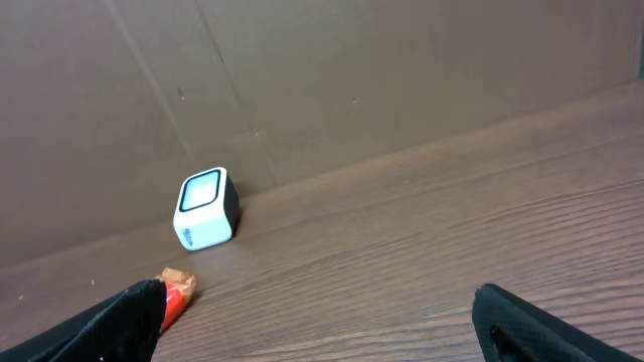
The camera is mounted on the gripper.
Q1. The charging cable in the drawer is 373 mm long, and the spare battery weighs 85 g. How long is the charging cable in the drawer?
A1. 373 mm

Q2. Depth estimate for the brown cardboard wall at column 351, row 69, please. Round it. Reply in plain English.
A2. 0.56 meters, roughly.

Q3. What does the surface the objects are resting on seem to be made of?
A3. Wood, or a wood-look material

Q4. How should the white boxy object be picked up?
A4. Grip it gently by its opposite sides and lift it straight up.

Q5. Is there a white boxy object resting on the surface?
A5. Yes, there is.

